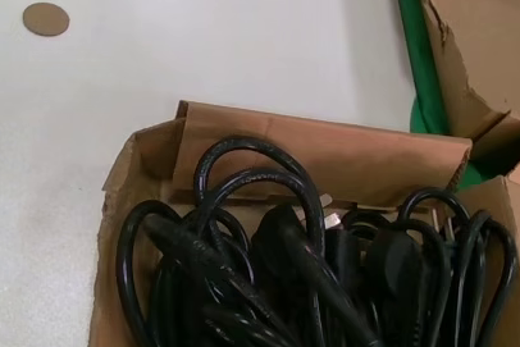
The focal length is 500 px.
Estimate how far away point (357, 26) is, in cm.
39.2
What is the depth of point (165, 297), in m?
0.210
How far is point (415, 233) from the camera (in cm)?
28.1
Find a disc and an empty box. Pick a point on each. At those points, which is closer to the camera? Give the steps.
Disc: pixel (46, 19), depth ≈ 30.2 cm
Empty box: pixel (519, 31), depth ≈ 45.4 cm
Comparison: 30.2 < 45.4
Answer: disc
